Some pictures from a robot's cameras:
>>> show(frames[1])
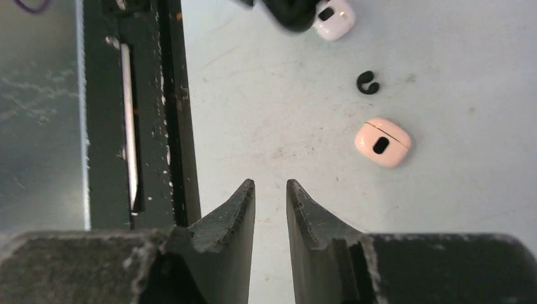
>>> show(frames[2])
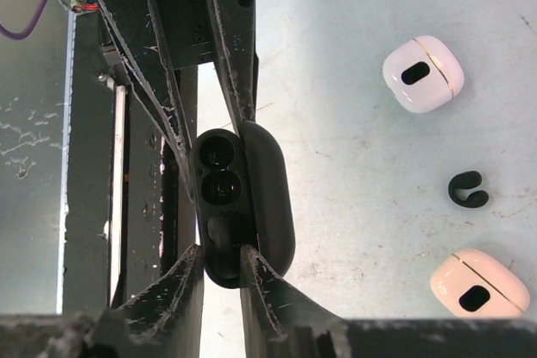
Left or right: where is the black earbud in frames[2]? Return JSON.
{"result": "right"}
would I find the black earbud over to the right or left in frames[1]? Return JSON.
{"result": "right"}
